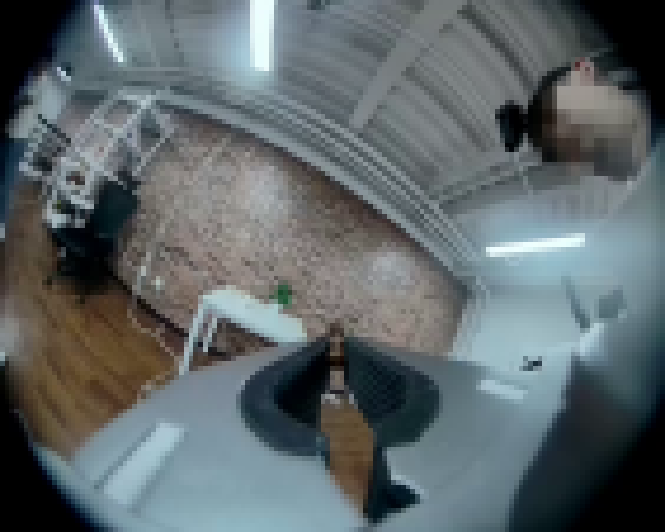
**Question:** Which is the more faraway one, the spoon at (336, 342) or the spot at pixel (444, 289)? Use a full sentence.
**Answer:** Given the spoon at (336, 342) and the spot at pixel (444, 289), the farther one from the lens is the spot at pixel (444, 289).

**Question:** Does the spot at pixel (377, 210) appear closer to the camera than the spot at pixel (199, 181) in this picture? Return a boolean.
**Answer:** False

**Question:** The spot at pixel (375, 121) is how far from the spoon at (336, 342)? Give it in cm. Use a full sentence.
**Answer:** The 3D distance between the spoon at (336, 342) and the spot at pixel (375, 121) comes to 217 cm.

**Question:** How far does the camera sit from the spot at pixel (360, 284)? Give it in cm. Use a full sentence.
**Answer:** The distance between the lens and the spot at pixel (360, 284) is 183 cm.

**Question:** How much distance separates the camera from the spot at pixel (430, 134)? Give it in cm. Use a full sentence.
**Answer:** Looking through the camera, the spot at pixel (430, 134) is about 127 cm away.

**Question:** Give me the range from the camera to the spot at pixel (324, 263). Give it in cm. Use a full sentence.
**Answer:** The distance between the lens and the spot at pixel (324, 263) is 170 cm.

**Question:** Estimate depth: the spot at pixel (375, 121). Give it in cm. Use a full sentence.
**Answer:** The spot at pixel (375, 121) has a depth from the camera of 140 cm.

